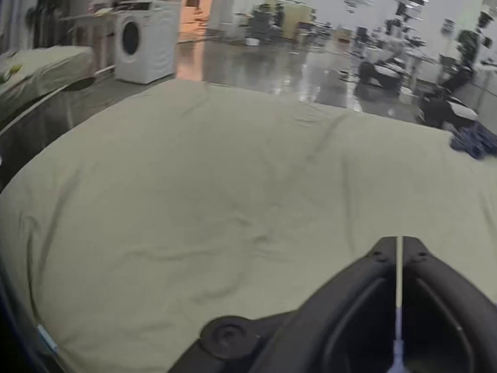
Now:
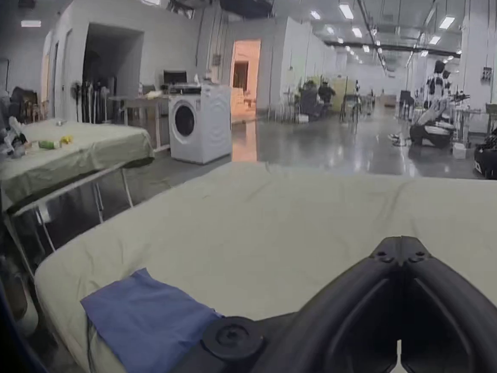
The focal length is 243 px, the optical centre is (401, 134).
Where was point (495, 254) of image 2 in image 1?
[424, 200]
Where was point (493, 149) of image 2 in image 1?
[439, 99]
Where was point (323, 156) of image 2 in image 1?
[269, 83]
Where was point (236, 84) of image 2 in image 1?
[189, 2]
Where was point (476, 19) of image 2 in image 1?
out of view
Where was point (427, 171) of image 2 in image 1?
[370, 109]
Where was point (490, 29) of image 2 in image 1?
out of view
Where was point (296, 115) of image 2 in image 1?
[246, 38]
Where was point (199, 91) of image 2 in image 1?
[148, 6]
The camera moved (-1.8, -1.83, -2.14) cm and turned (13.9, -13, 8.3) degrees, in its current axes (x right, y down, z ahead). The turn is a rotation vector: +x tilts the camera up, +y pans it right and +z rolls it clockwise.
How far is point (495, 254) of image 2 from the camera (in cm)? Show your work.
In image 1: (424, 200)
Lens distortion: too large to triangulate
Depth ≈ 54.0 cm
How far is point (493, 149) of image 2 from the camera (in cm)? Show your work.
In image 1: (439, 99)
Lens distortion: small
Corrected for the turn = (439, 99) rotated by (-13.9, 13, -8.3) degrees = (497, 148)
Disparity in x = 497 − 493 = 4 px, too small to triangulate
Depth ≈ 270.5 cm
